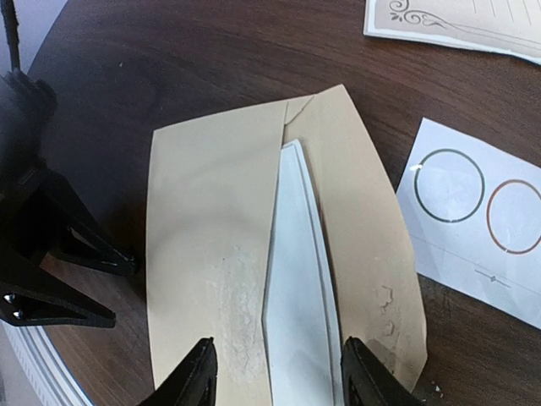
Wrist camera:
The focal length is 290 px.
**Question:** is pixel <352, 57> behind pixel <210, 19> depth-wise
Answer yes or no.
**Answer:** no

**Question:** is pixel <392, 220> behind pixel <282, 93> depth-wise
Answer yes or no.
**Answer:** no

**Question:** Pixel <352, 57> from pixel <57, 305>, distance? (Unit: inches) Round it.
**Answer:** roughly 8in

**Question:** Depth of pixel <50, 191> from the viewer? (Unit: inches) Round it.
**Answer:** roughly 5in

**Question:** What's the distance to pixel <57, 305> from the camera position? (Unit: inches) Round it.
**Answer:** roughly 5in

**Question:** What's the range from the camera to pixel <323, 360>? (Unit: inches) Round it.
**Answer:** roughly 5in

**Question:** what is distance between pixel <323, 360> and pixel <392, 220>
(Unit: inches) Round it.
**Answer:** roughly 3in

